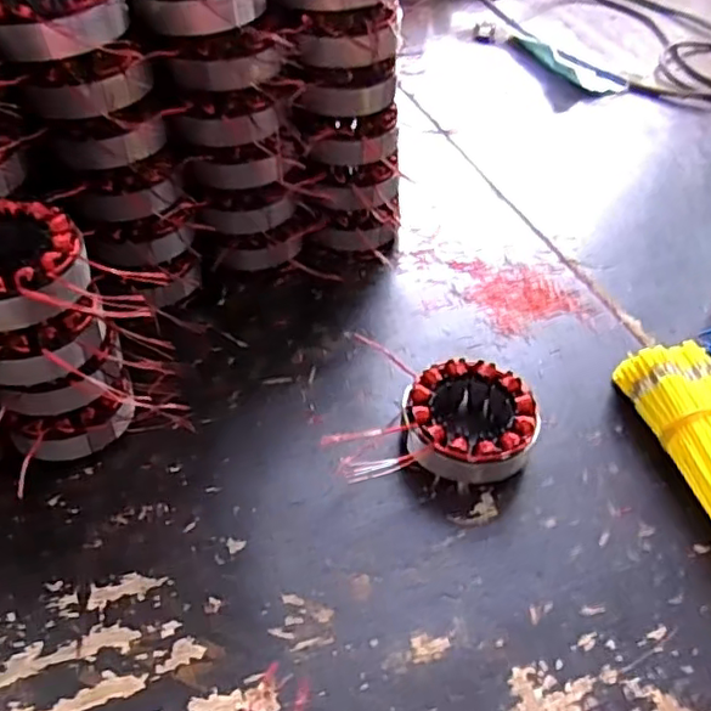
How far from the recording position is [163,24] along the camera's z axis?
1.542ft

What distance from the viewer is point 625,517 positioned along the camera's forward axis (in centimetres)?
45.8

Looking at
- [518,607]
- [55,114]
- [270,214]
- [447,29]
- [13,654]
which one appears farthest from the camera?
[447,29]

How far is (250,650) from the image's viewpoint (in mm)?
380

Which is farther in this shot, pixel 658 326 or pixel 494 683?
pixel 658 326

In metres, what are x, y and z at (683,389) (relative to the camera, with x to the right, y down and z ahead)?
(0.216, 0.024, 0.485)

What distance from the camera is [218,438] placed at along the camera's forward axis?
1.595ft

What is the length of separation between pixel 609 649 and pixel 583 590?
36mm

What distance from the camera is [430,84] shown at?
0.930m

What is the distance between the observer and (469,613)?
0.404 m

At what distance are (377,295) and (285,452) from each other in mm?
181

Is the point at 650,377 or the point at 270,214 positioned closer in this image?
the point at 650,377

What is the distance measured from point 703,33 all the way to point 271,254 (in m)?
0.720

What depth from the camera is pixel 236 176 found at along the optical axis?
55.3 centimetres

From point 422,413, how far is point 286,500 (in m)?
0.105

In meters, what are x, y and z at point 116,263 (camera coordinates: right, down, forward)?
(-0.180, -0.069, 0.532)

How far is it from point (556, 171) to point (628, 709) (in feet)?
1.860

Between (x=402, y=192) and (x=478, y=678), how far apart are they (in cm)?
46.3

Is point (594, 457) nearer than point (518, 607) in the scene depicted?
No

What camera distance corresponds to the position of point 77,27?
0.434 metres

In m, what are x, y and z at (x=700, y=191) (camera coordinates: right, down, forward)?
(0.334, -0.157, 0.733)

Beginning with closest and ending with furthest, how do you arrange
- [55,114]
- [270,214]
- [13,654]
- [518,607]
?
[13,654] → [518,607] → [55,114] → [270,214]

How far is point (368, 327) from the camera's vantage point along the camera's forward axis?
1.894ft
